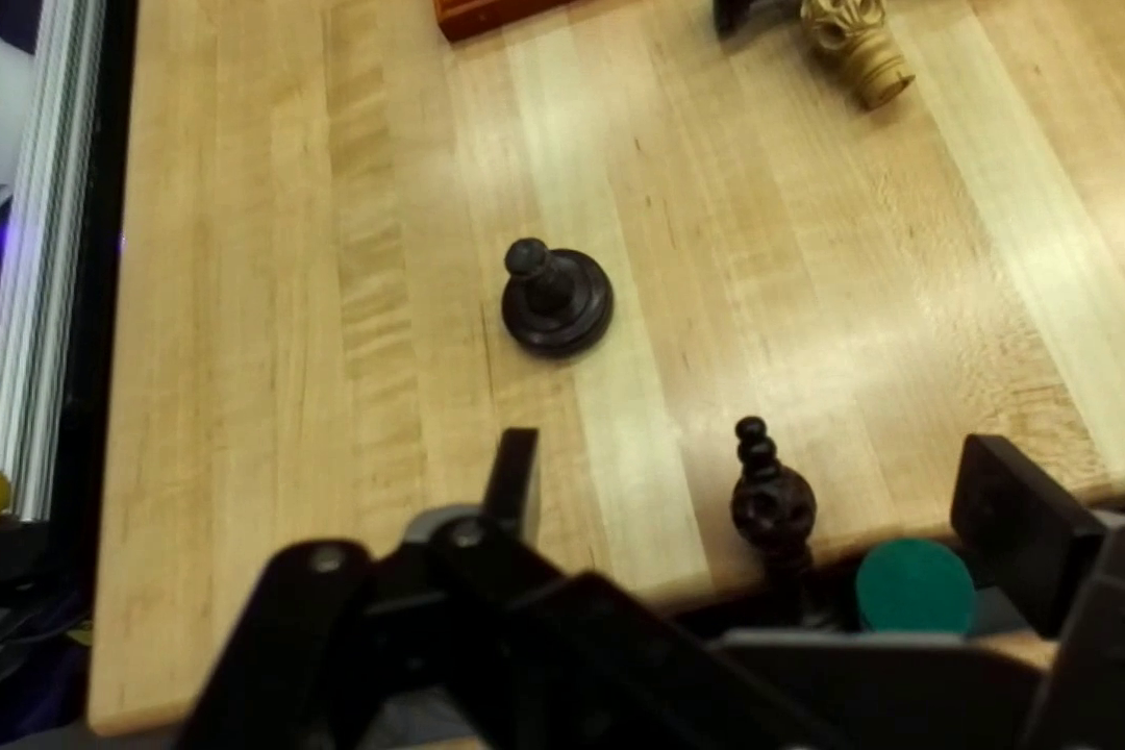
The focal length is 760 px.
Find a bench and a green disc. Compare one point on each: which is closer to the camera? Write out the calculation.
Bench: pixel (309, 417), depth ≈ 26.3 cm
Green disc: pixel (917, 586), depth ≈ 19.4 cm
Comparison: 19.4 < 26.3
Closer: green disc
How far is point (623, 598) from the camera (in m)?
0.092
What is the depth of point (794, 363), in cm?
22.8
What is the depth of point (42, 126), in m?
0.465
